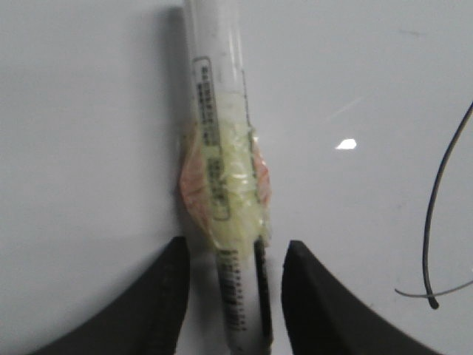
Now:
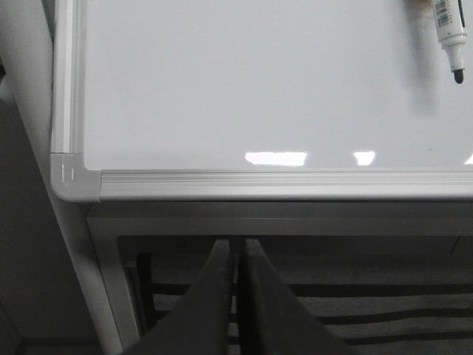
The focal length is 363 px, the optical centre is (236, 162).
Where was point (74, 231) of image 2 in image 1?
out of view
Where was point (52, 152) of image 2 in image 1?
out of view
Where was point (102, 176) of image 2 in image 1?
out of view
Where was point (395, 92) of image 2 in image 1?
out of view
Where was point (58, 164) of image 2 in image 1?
out of view
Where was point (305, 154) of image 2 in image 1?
out of view
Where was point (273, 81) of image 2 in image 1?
out of view
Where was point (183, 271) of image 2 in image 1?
out of view
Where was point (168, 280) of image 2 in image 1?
out of view
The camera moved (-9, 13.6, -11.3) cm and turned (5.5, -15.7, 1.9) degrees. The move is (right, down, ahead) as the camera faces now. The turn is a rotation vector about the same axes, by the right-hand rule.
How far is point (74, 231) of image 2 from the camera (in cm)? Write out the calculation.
Same point in image 1: out of view, so can't triangulate
Depth ≈ 28.3 cm
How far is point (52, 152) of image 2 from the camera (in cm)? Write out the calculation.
Same point in image 1: out of view, so can't triangulate
Depth ≈ 23.8 cm
